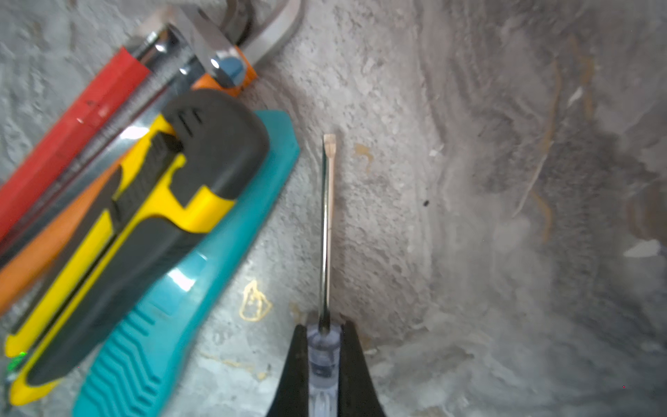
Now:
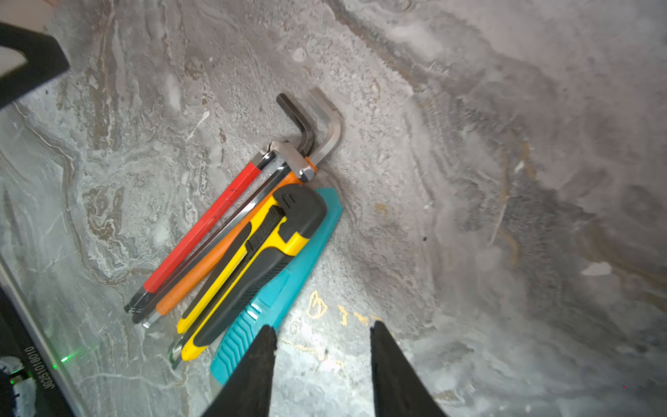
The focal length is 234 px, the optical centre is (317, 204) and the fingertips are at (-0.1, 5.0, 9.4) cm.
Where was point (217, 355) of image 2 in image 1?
[82, 390]
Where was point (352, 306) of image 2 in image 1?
[310, 303]
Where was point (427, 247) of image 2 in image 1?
[428, 216]
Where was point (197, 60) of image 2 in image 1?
out of view
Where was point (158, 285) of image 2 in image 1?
out of view
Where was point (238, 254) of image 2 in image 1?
[98, 228]
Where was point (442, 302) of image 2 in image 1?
[441, 295]
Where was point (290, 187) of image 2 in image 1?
[197, 95]
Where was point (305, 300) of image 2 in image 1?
[236, 295]
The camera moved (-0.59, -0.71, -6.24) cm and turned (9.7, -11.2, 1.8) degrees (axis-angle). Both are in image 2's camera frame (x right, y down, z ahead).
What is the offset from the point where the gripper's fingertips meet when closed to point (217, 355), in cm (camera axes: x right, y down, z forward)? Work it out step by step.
Same point in image 1: (82, 390)
Lens distortion: small
Corrected for the turn = (82, 390) rotated by (-9.7, 11.2, -1.8) degrees = (139, 432)
Parallax in x = 139 - 217 = -78 px
Pixels from centre = 139 - 317 = -178 px
Depth = (focal length * move right - pixels from centre * move ahead) / parallax = (234 * (-0.59) - (-178) * (-6.24)) / (-78) = (-138.06 - 1110.72) / (-78) = -1248.78 / (-78) = 16.0 cm
Right of the camera: about -6.8 cm
Down from the camera: about 9.7 cm
Offset = (right, down, depth) - fingertips = (-6.8, 9.7, 16.0) - (-0.1, 5.0, 9.4) = (-6.7, 4.7, 6.6) cm
Between the fingers? no
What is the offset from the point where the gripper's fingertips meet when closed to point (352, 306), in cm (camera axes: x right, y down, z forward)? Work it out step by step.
Same point in image 1: (310, 303)
Lens distortion: small
Corrected for the turn = (310, 303) rotated by (-9.7, 11.2, -1.8) degrees = (362, 355)
Parallax in y = 355 - 306 = 49 px
Pixels from centre = 355 - 204 = 151 px
Depth = (focal length * move down - pixels from centre * move ahead) / parallax = (234 * (-0.71) - 151 * (-6.24)) / 49 = (-166.14 - (-942.24)) / 49 = 776.1 / 49 = 15.8 cm
Right of the camera: about 2.4 cm
Down from the camera: about 6.5 cm
Offset = (right, down, depth) - fingertips = (2.4, 6.5, 15.8) - (-0.1, 5.0, 9.4) = (2.5, 1.5, 6.4) cm
Between the fingers? no
